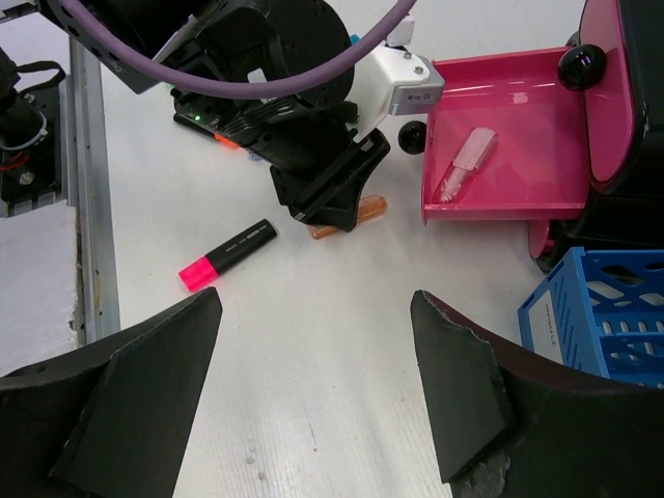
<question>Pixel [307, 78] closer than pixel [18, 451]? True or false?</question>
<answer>False</answer>
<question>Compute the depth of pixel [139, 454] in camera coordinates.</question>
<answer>3.5 inches</answer>
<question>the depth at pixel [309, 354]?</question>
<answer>14.5 inches</answer>
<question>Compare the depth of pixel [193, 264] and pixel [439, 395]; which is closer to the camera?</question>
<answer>Pixel [439, 395]</answer>
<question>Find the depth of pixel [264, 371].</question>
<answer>14.4 inches</answer>
